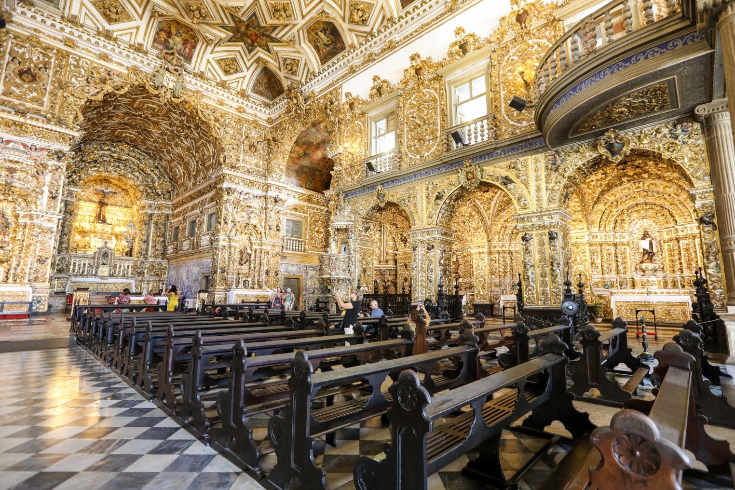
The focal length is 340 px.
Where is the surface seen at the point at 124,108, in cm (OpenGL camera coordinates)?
(-1156, 651, -1636)

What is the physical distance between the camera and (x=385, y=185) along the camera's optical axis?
42.4 feet

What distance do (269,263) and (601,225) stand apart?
14.4 meters

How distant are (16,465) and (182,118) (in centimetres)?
1781

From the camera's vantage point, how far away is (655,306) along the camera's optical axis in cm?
1041

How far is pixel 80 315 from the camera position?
9.27 metres

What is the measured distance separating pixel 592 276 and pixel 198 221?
18.4 metres

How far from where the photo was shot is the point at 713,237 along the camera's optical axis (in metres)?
6.64

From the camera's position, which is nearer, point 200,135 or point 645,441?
point 645,441

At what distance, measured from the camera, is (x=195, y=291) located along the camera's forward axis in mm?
17803

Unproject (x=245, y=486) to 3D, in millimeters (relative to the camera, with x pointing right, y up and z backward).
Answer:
(-877, -1740, -2488)

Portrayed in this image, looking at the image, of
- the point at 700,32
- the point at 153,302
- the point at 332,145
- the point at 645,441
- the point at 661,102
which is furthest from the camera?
the point at 332,145

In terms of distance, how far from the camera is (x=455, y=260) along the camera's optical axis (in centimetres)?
1740

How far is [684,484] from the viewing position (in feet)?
7.95

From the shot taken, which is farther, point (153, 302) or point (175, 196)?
point (175, 196)

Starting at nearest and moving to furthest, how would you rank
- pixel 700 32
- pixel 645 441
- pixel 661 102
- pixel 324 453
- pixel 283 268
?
pixel 645 441 → pixel 324 453 → pixel 700 32 → pixel 661 102 → pixel 283 268

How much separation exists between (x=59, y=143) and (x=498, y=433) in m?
17.2

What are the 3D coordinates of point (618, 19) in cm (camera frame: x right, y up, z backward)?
(600, 538, -812)

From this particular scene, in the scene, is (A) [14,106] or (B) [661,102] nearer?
(B) [661,102]

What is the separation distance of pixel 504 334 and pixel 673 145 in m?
5.37

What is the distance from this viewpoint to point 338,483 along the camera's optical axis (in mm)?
2498

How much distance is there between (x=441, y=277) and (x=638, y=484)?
1041 cm

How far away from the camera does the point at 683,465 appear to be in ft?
3.26
